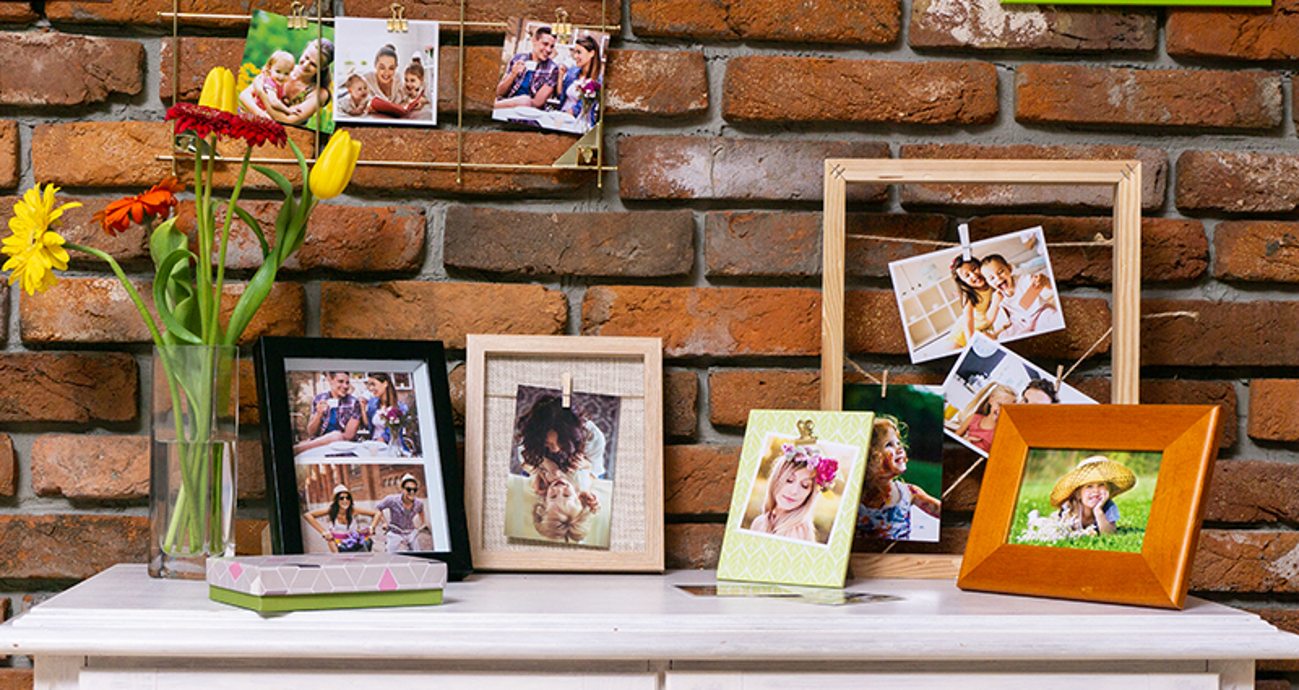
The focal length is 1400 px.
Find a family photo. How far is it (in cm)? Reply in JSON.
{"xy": [976, 294], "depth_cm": 128.9}
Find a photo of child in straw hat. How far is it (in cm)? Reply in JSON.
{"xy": [1085, 499], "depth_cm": 117.3}
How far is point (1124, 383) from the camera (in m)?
1.258
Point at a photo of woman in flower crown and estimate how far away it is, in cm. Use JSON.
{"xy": [798, 489], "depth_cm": 121.5}
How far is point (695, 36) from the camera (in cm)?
133.5
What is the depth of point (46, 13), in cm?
130.2
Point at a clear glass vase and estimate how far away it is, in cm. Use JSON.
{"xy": [192, 458], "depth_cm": 117.4}
